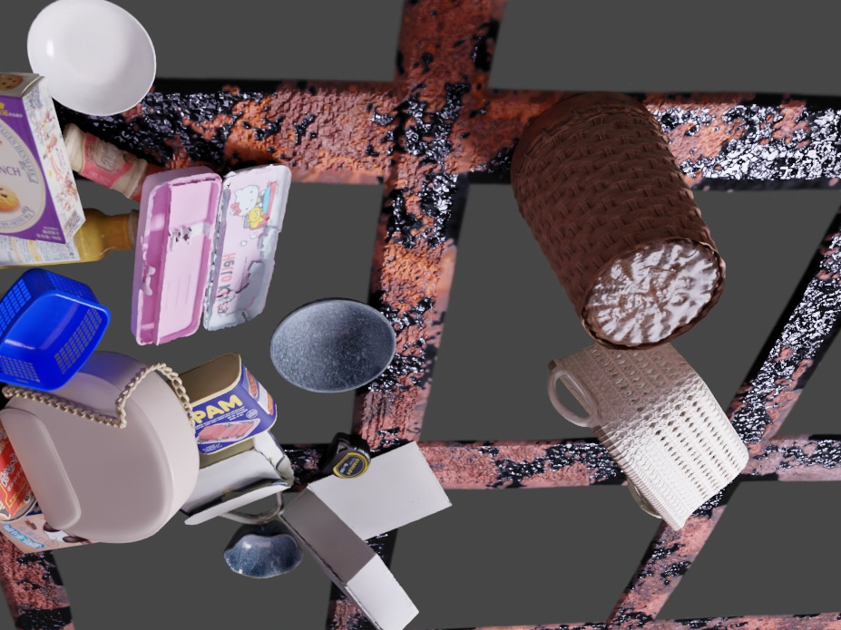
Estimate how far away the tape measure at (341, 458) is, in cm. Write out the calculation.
Edge pixels: (320, 460), (370, 460)
True size ~ 6.6 cm
Apparent size = 370 - 320 = 50 px
Focal length ~ 830 px
Distance from the camera = focal length * true size / apparent size = 830 * 6.6 / 50 = 109.6 cm
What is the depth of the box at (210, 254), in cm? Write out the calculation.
Edge pixels: (192, 167), (192, 334)
True size ~ 16.6 cm
Apparent size = 334 - 167 = 167 px
Distance from the camera = focal length * true size / apparent size = 830 * 16.6 / 167 = 82.5 cm
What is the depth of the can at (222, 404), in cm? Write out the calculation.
Edge pixels: (195, 435), (275, 402)
True size ~ 10.2 cm
Apparent size = sqrt((275 - 195)**2 + (435 - 402)**2) = 87 px
Distance from the camera = focal length * true size / apparent size = 830 * 10.2 / 87 = 97.3 cm
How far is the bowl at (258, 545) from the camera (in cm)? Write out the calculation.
Edge pixels: (223, 554), (303, 554)
True size ~ 11.4 cm
Apparent size = 303 - 223 = 80 px
Distance from the camera = focal length * true size / apparent size = 830 * 11.4 / 80 = 118.3 cm
